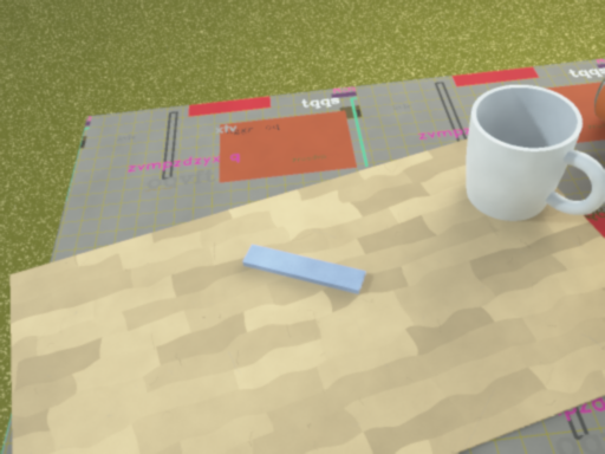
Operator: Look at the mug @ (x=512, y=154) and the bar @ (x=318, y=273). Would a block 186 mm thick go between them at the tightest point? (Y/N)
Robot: N.
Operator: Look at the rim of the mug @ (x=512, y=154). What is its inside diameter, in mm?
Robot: About 66 mm.
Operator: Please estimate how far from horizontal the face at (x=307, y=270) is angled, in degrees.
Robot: About 1 degree.
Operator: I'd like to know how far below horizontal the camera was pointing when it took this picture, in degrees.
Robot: About 48 degrees.
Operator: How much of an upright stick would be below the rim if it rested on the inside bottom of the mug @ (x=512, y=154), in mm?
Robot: About 70 mm.
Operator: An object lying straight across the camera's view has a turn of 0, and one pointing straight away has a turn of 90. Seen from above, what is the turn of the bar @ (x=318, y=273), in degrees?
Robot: About 20 degrees.
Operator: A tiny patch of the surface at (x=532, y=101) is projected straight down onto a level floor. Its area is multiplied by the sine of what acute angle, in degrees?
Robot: About 1 degree.
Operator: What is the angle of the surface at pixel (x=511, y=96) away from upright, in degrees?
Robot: About 1 degree.
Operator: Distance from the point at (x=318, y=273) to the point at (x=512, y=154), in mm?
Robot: About 152 mm.
